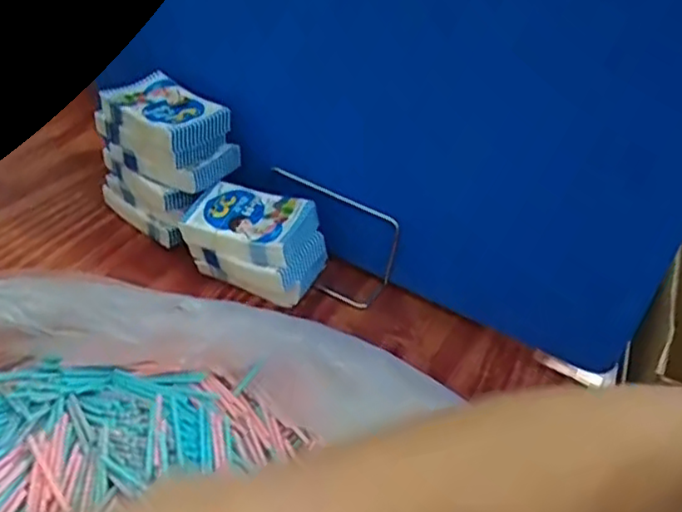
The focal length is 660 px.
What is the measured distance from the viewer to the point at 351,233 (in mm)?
650

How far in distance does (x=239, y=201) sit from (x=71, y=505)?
1.029 feet

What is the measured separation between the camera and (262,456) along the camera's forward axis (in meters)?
0.45

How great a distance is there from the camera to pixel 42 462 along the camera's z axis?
1.294 ft

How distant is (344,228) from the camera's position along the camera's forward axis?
2.134 feet

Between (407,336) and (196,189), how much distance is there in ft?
0.78

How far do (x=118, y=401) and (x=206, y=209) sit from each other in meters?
0.21

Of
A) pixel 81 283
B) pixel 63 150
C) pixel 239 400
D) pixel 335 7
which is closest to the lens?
pixel 81 283

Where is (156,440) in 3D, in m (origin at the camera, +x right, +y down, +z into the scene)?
(-0.119, 0.119, 0.428)

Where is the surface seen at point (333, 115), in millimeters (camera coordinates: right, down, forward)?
(-7, -130, 611)

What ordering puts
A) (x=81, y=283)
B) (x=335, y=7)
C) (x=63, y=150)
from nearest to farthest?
(x=81, y=283), (x=335, y=7), (x=63, y=150)

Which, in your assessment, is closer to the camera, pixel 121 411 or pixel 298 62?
pixel 121 411

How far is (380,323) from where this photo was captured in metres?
0.61

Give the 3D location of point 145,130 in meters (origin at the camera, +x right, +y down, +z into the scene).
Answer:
(-0.174, -0.112, 0.593)

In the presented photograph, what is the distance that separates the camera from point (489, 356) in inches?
23.11

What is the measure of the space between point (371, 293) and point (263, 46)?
0.27 m

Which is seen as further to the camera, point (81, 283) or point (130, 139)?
point (130, 139)

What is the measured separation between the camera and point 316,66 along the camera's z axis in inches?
23.70

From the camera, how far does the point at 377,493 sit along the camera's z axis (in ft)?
0.78

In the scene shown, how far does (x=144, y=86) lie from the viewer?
644 mm

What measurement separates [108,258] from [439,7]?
0.39m

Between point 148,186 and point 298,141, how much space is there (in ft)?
0.51

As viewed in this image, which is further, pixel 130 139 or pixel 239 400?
pixel 130 139
